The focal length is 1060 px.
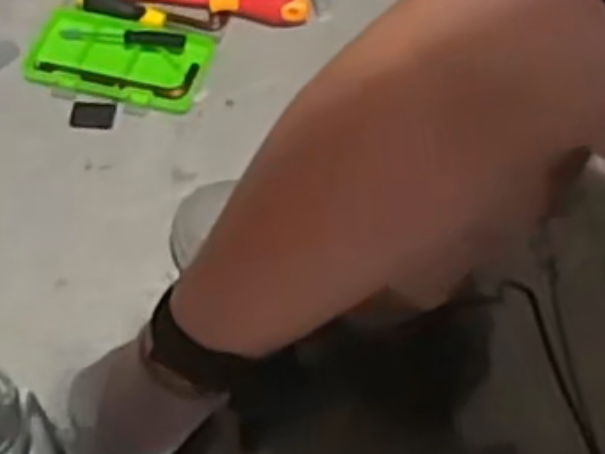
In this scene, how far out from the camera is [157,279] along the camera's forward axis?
3.239 ft

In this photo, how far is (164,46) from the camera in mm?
1117

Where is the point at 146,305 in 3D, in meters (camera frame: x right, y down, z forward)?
(-0.143, 0.070, 0.979)

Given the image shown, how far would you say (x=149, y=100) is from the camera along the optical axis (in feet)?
3.554

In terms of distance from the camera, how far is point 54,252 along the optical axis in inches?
39.44

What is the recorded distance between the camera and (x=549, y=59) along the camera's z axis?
37.1 centimetres

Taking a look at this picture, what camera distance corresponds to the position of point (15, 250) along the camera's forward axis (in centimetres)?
99.8

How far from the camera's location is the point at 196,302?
52.4cm

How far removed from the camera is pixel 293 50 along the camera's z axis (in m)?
1.127

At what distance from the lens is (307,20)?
113.6cm

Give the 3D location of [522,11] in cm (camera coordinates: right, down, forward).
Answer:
(7.7, -7.6, 36.8)

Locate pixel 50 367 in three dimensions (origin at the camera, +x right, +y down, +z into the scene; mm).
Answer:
(-223, 123, 955)
